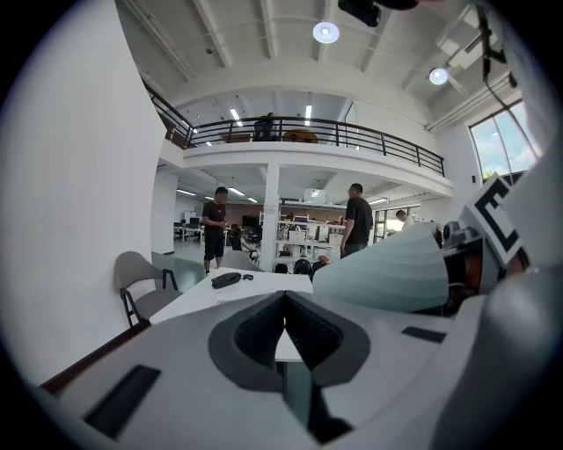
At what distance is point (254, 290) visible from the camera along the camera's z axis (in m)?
0.70

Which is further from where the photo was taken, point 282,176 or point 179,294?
point 282,176

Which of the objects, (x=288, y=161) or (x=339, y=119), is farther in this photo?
(x=339, y=119)

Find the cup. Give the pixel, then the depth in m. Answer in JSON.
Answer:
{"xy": [392, 271], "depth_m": 0.077}

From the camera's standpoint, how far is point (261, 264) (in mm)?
2669

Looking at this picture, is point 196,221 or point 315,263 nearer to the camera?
point 315,263

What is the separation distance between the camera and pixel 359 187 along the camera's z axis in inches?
73.38

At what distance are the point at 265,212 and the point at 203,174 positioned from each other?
2.65 meters

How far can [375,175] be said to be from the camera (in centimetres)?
248.1

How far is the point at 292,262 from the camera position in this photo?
2.73 meters

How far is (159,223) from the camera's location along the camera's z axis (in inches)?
129.14

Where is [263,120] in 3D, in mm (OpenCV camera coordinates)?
(-450, -2623, 2797)

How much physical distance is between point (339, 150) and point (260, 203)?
417.5cm

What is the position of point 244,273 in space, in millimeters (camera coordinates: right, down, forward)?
(-266, 352, 918)

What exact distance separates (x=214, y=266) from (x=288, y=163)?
3.01m

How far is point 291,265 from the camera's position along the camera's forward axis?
275.0 centimetres

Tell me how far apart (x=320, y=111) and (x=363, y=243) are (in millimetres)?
5112

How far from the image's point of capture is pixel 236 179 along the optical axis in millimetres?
4365
